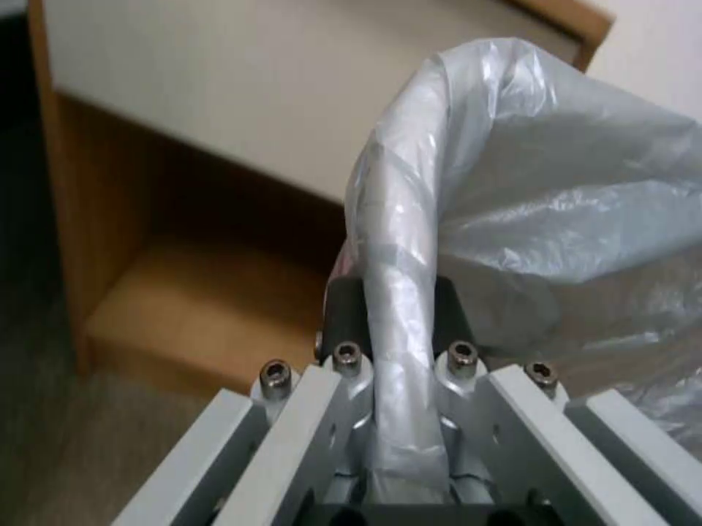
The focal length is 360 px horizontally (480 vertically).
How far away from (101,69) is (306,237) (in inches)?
15.04

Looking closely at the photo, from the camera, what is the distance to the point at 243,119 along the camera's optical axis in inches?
10.58

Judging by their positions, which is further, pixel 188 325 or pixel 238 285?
pixel 238 285

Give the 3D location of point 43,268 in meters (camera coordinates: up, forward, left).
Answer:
(-0.007, 0.475, 0.417)

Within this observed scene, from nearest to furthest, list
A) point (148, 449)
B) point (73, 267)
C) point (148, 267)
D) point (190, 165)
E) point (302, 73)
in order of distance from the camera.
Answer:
point (302, 73) → point (73, 267) → point (148, 449) → point (148, 267) → point (190, 165)

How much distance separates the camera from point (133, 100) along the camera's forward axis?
266mm

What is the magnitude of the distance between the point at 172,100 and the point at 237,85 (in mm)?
51

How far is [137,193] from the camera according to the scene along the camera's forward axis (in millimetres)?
437

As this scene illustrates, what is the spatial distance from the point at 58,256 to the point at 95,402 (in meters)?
0.190

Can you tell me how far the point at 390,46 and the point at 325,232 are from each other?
1.364ft

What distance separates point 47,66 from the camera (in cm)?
25.9

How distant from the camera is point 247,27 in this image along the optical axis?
9.47 inches

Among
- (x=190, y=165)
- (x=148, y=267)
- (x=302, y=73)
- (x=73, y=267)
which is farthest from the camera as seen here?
(x=190, y=165)

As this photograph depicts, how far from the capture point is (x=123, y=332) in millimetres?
401

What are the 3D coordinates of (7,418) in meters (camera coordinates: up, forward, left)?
(-0.124, 0.371, 0.364)

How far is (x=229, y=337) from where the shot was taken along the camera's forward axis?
0.442 meters

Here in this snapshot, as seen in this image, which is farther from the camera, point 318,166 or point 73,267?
point 73,267

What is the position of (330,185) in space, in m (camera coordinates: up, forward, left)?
(0.047, 0.289, 0.017)

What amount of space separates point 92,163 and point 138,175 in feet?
0.298

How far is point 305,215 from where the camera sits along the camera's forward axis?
64.4 centimetres

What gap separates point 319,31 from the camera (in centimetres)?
24.0

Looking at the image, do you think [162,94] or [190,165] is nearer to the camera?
[162,94]

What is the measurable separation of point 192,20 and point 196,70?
2.5 cm
